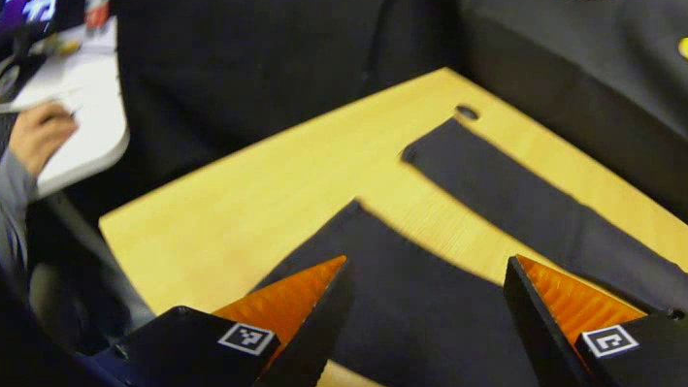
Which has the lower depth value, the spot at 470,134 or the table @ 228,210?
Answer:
The table @ 228,210 is the nearer one.
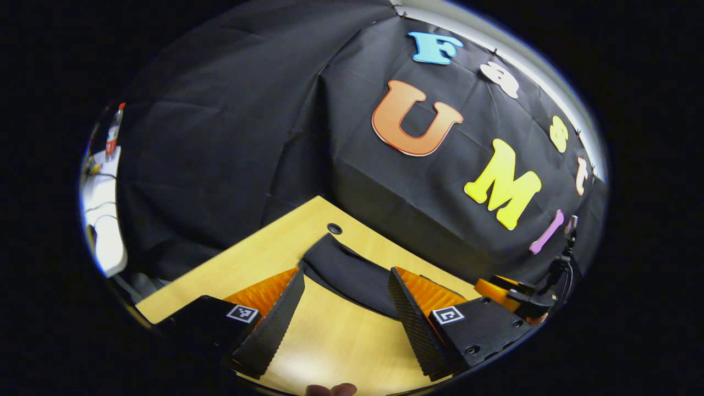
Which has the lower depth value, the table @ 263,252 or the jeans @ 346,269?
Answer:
The table is the nearer one.
